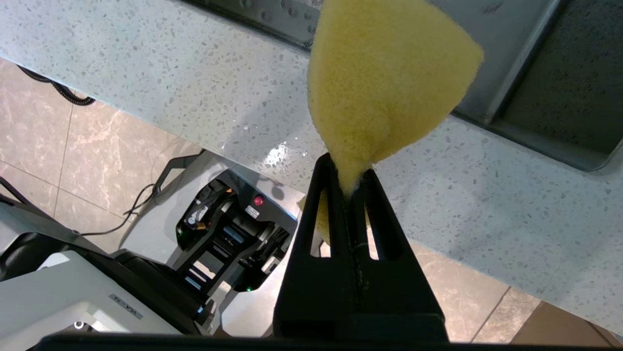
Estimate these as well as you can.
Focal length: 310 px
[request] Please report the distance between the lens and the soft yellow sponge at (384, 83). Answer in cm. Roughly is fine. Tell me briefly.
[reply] Looks like 11 centimeters.
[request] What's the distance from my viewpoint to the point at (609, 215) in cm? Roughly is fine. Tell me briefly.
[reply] Maybe 23 centimeters.
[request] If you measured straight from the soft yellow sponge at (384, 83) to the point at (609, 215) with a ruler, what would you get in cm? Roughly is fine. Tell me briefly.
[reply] roughly 24 centimeters
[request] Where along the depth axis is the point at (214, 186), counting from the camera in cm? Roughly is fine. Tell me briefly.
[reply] About 100 centimeters.
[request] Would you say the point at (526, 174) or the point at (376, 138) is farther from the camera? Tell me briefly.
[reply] The point at (526, 174) is the farther one.
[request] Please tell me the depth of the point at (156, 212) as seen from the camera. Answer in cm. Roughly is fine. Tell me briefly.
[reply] I'd say 103 centimeters.
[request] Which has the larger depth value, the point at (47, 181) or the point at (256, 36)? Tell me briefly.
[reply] My answer is the point at (47, 181).
